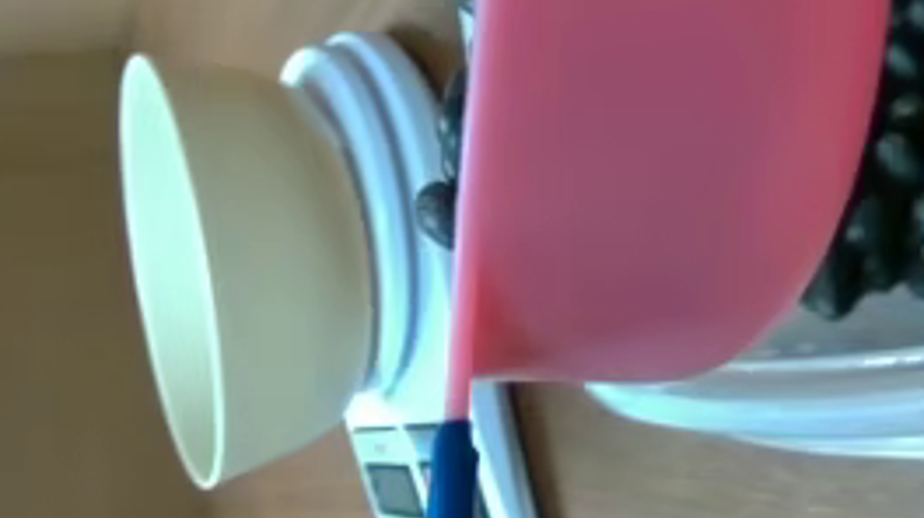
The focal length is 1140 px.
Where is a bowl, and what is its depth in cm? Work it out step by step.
Pixel: (250, 267)
Endpoints: (224, 70), (277, 455)
Apparent span = √((277 − 224)² + (455 − 70)²) = 389 px
Real span ≈ 13.7 cm
Depth = focal length × real span / apparent span = 1140 × 13.7 / 389 = 40.1 cm
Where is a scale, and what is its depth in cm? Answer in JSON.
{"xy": [369, 92], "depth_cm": 41.3}
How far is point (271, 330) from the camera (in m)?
0.38
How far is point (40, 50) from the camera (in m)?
1.15
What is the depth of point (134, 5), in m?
1.06
